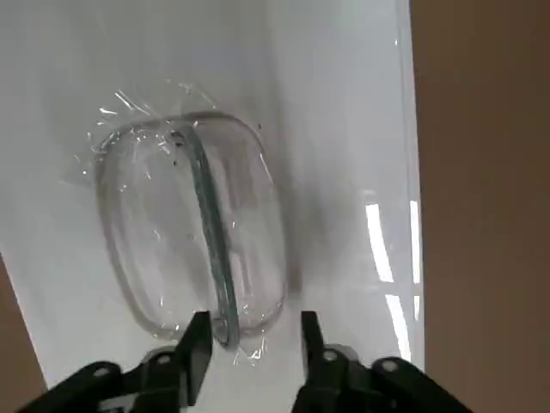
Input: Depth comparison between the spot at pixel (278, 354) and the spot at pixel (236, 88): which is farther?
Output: The spot at pixel (278, 354).
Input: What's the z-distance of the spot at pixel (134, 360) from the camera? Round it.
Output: Approx. 20 cm.
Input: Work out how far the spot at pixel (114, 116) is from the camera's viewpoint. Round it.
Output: Approx. 17 cm.
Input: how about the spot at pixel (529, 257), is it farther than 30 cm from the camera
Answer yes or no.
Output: No.
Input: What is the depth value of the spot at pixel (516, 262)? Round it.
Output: Approx. 17 cm.
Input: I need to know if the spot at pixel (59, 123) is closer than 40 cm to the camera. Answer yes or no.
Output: Yes.
